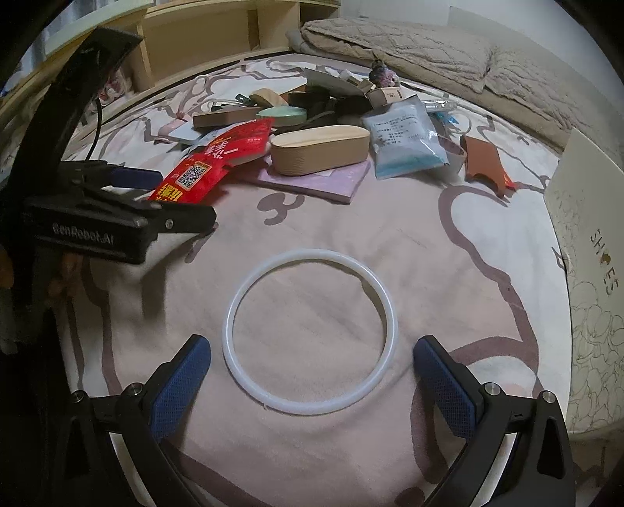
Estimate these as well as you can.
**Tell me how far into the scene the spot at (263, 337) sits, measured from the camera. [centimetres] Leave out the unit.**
10.5

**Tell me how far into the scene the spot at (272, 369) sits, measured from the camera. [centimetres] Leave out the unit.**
9.6

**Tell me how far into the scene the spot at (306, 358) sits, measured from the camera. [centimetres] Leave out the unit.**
9.9

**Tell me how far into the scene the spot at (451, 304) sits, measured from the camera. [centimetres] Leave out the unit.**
11.4

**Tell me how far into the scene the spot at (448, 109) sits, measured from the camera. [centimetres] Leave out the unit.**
18.8

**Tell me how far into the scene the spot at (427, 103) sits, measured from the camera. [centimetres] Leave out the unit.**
18.5

